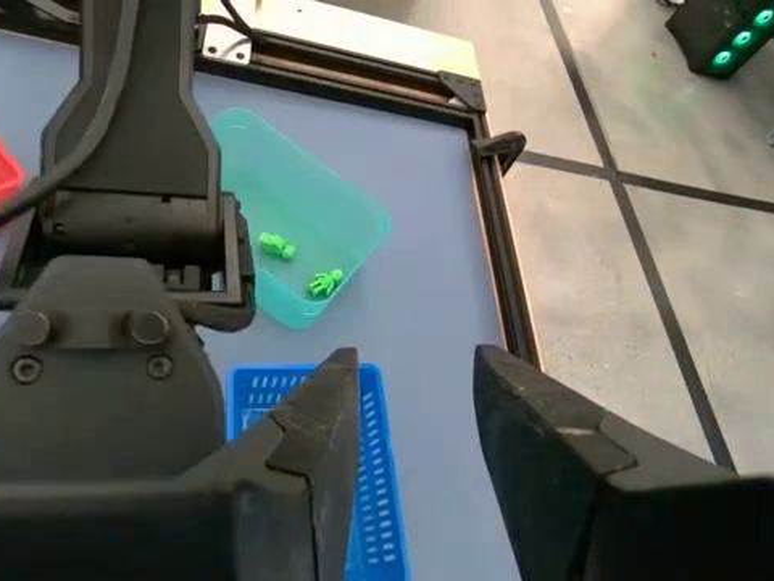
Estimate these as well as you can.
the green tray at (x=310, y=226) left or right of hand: left
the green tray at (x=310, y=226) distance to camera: 0.52 m
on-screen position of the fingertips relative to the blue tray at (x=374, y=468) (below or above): above
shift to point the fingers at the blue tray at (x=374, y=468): 0.00 m left, 0.20 m down
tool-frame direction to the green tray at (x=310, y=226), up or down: down
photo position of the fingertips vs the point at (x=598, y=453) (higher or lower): higher
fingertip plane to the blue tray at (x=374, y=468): 0.22 m
